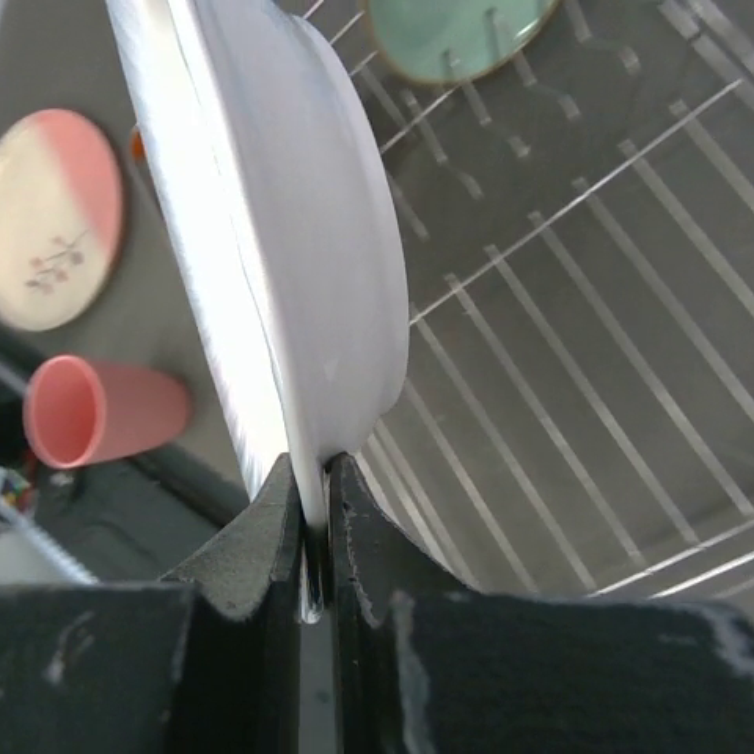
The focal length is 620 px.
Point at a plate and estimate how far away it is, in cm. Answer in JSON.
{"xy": [47, 192], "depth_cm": 58.4}
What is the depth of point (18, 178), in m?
0.605
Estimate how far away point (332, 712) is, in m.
0.062
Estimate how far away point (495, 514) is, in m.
0.392
